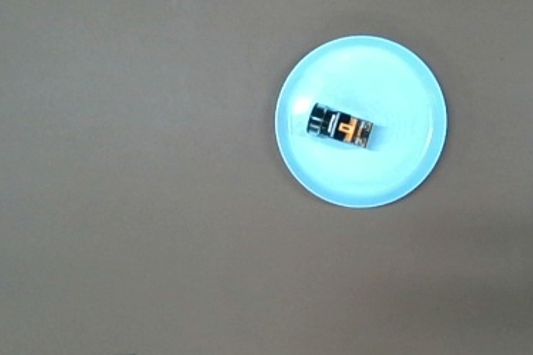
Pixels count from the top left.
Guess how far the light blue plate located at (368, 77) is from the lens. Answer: 0.609 meters
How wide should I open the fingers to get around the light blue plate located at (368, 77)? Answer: 0.186 meters
